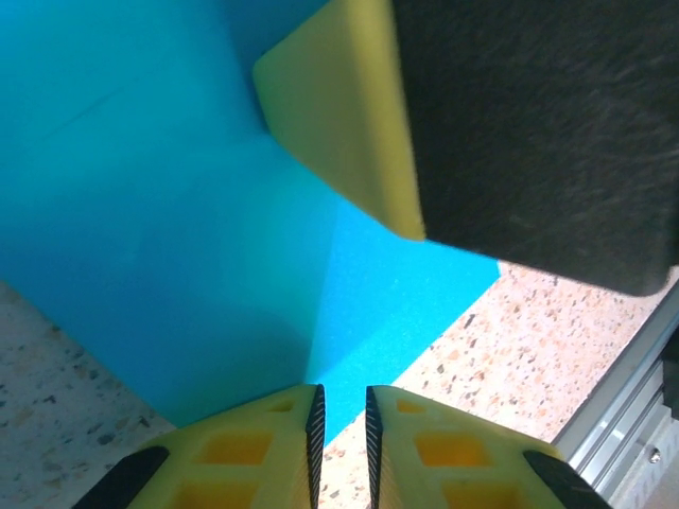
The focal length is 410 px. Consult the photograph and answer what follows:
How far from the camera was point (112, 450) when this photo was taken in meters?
0.08

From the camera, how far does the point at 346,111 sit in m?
0.06

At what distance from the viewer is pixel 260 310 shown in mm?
90

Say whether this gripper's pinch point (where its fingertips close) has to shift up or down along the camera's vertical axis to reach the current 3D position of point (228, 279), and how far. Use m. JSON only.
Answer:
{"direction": "up", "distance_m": 0.029}

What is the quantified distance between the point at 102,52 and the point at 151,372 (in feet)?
0.19

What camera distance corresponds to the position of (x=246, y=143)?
0.263 ft

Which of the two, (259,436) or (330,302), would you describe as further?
(330,302)

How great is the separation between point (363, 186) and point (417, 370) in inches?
3.13

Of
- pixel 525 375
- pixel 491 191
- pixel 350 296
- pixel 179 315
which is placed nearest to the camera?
pixel 491 191

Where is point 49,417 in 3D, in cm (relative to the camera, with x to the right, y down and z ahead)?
(-5.1, 2.9, 7.2)

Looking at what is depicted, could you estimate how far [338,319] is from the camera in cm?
10.3

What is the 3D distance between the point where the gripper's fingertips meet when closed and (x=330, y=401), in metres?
0.02

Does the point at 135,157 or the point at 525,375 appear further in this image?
the point at 525,375

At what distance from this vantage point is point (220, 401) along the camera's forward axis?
0.294 feet

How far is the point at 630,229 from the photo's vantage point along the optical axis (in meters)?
0.05

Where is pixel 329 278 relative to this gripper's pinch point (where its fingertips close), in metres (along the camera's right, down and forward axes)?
(-0.004, -0.028, 0.005)

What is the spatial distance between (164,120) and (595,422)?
244 millimetres

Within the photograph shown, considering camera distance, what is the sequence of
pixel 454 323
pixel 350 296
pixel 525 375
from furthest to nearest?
pixel 525 375, pixel 454 323, pixel 350 296

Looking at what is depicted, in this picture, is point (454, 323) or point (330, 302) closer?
point (330, 302)

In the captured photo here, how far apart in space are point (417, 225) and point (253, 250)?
3.9cm

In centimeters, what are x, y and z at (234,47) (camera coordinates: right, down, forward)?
(-1.9, -3.8, 7.5)

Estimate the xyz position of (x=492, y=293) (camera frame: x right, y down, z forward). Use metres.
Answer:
(0.051, 0.013, 0.137)

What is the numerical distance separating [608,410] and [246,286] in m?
0.23

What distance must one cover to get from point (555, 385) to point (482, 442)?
0.13m

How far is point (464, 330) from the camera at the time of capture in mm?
132

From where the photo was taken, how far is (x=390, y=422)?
71 mm

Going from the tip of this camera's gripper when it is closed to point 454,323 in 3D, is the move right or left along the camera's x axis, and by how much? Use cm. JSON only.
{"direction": "right", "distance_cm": 3.5}
